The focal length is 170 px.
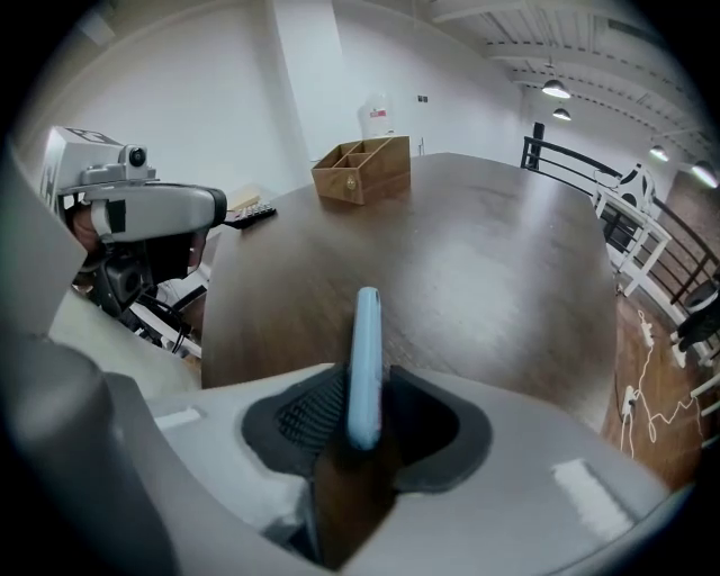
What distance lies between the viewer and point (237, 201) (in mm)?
697

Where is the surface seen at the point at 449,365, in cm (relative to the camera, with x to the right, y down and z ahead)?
(5.9, 5.5, 10.3)

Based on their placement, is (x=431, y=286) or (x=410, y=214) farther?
(x=410, y=214)

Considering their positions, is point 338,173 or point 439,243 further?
point 338,173

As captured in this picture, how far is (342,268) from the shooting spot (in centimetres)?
19.1

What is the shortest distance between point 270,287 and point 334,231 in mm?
128

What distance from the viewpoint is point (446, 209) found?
257 millimetres

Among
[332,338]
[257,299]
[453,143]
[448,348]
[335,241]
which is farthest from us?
[453,143]

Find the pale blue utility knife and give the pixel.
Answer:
(362, 366)

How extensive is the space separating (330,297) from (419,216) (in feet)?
0.622

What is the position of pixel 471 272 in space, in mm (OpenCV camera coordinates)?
(110, -12, 156)

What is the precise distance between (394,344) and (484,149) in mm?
4707

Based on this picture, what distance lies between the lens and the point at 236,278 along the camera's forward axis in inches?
8.68

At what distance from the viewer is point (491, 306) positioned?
127mm

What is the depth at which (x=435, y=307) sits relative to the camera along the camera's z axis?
13.7 cm

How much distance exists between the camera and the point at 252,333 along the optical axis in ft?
0.485

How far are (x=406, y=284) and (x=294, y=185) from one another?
1.864m

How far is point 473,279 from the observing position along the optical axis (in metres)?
0.150
